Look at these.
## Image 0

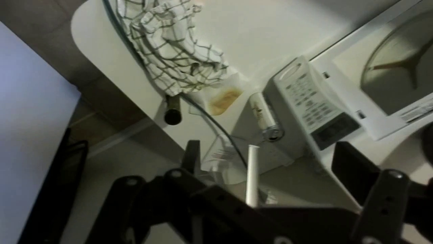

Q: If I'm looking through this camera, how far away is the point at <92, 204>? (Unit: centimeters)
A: 143.9
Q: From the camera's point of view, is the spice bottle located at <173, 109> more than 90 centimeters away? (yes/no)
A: No.
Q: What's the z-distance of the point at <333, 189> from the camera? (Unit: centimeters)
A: 81.1
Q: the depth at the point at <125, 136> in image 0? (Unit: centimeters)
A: 163.9
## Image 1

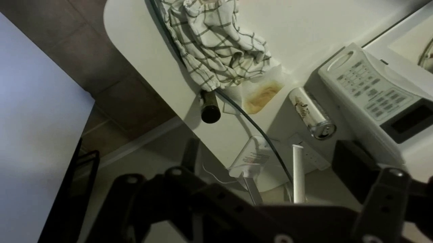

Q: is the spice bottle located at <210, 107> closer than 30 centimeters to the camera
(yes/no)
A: No.
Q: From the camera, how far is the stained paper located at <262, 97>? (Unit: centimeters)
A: 65.4
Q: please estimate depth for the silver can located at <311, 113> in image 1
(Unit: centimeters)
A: 57.8
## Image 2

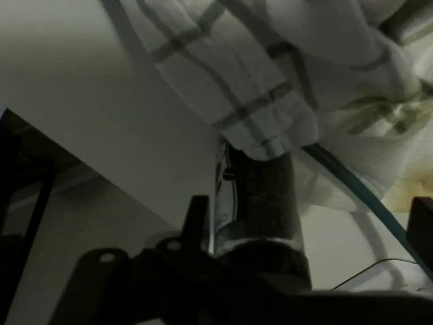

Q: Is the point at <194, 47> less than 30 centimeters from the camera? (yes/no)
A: Yes.
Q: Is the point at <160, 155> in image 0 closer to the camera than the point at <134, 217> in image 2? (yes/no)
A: No.
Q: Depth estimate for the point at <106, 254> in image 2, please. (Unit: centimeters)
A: 10.9
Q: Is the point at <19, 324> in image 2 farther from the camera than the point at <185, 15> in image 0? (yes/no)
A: Yes.
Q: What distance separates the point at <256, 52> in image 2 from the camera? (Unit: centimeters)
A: 12.8
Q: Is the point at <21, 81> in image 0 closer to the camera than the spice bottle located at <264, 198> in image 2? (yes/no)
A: No.
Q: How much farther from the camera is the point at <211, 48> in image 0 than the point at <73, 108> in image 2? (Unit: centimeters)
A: 39.4
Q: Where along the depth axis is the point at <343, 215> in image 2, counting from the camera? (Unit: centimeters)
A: 28.4
